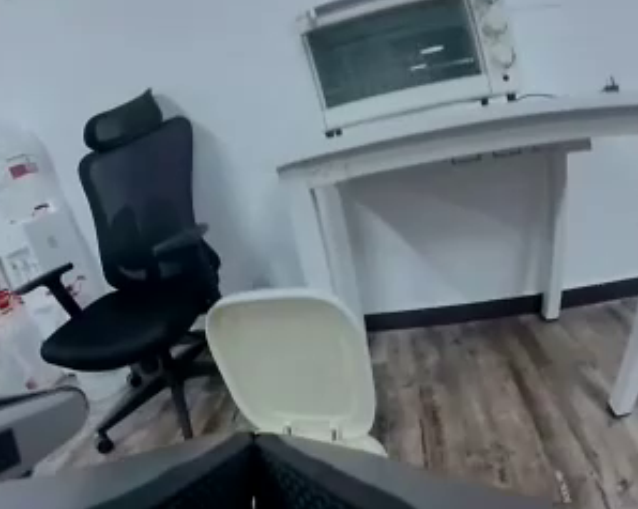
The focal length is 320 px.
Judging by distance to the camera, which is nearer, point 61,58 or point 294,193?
point 294,193

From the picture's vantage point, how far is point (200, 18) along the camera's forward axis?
0.962 metres

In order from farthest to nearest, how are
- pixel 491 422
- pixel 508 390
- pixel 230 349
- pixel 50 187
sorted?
pixel 50 187 → pixel 508 390 → pixel 491 422 → pixel 230 349

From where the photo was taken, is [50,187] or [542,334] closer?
[542,334]

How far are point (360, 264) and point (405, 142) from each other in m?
0.724

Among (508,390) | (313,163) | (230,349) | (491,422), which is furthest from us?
(508,390)

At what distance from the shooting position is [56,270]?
0.865 meters

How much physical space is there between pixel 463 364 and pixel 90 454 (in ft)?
4.356

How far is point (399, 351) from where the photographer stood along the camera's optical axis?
3.786 ft

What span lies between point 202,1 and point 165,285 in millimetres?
1040

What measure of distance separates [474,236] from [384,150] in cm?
73.8

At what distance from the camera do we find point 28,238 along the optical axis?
1073mm

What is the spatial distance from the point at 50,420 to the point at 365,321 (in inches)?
48.37

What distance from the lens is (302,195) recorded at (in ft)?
1.916

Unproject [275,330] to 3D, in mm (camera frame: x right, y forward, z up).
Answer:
(-46, 338, -82)

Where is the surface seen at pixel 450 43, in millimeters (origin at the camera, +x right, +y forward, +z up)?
(260, 556, 398)

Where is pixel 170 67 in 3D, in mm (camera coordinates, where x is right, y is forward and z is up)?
(-525, 1033, 711)

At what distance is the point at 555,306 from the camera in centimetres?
108.0

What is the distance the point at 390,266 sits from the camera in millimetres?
1198

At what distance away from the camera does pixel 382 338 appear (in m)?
1.249

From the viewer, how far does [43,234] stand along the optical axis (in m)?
1.152

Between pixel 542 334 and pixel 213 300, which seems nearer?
pixel 213 300

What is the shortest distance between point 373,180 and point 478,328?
0.674 m
